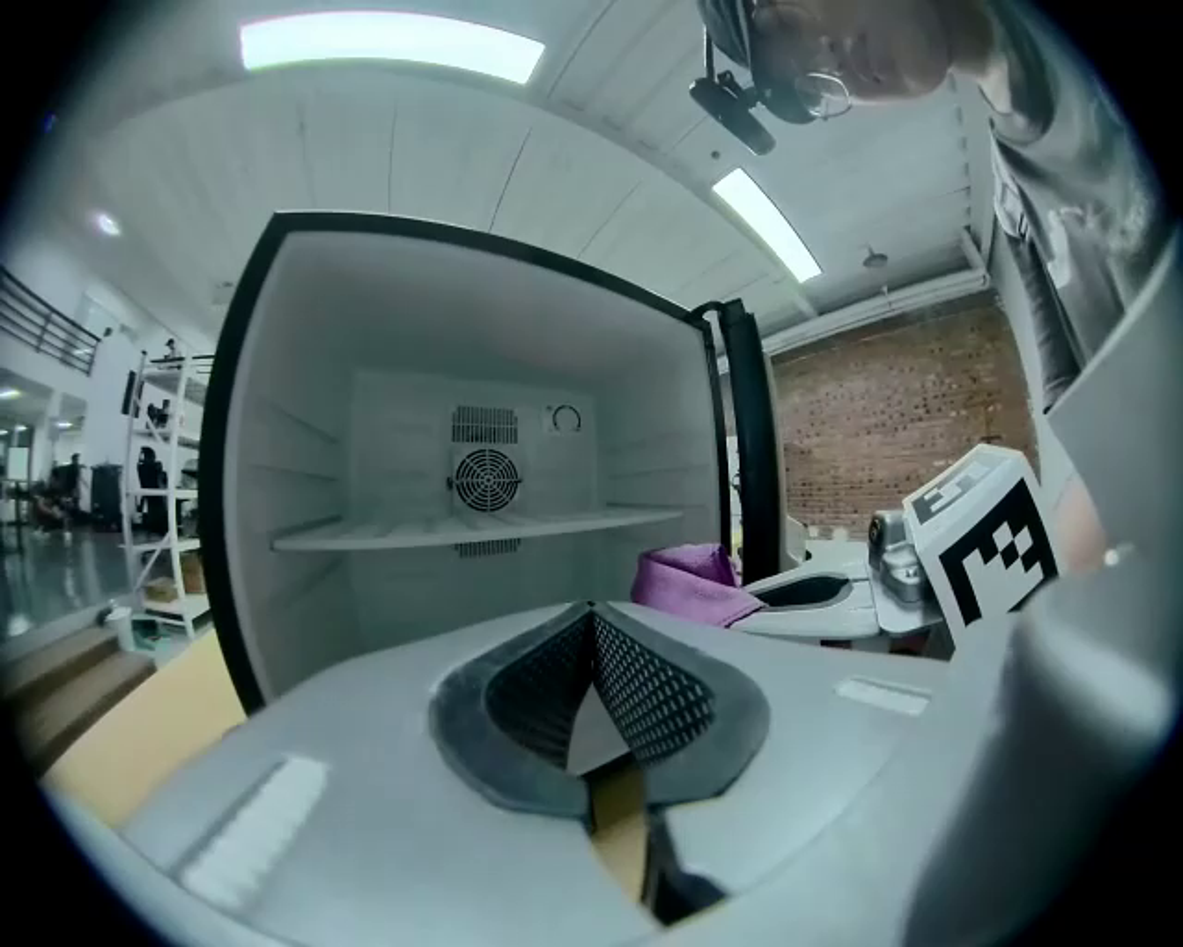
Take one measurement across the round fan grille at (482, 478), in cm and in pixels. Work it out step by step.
Real size ≈ 7.9 cm
Edge pixels: (458, 470), (516, 490)
Size in pixels = √((516 − 458)² + (490 − 470)²) = 61 px
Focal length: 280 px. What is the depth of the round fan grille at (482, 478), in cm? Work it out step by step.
Distance = focal length × real size / size in pixels = 280 × 7.9 / 61 = 36.3 cm
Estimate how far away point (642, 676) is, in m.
0.07
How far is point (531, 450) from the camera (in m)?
0.39
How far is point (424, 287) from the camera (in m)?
0.17
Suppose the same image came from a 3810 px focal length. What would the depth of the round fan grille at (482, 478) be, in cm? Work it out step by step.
Distance = focal length × real size / size in pixels = 3810 × 7.9 / 61 = 493.4 cm
